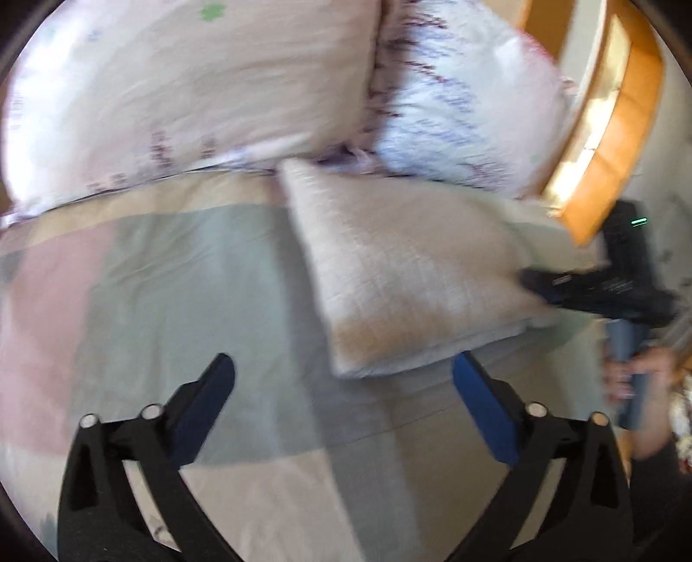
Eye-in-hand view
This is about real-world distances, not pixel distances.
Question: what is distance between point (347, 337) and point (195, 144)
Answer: 26.6 centimetres.

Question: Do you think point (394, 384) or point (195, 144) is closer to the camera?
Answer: Point (394, 384).

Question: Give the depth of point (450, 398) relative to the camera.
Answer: 16.0 centimetres.

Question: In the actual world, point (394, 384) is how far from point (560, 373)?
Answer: 19.1 centimetres.

